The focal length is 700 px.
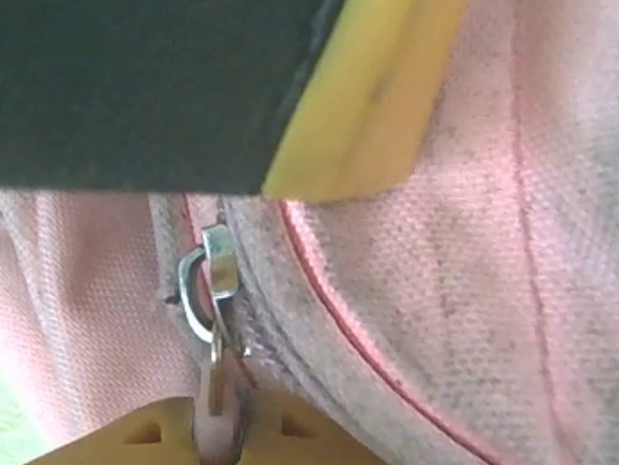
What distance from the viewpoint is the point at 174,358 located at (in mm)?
133

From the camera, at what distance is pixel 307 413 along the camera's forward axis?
0.088 metres

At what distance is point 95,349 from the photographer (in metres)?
0.132

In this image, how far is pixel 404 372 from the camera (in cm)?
7.6

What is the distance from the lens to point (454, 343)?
7.8cm

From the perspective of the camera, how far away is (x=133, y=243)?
0.442 feet

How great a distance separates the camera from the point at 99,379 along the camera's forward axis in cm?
13.2
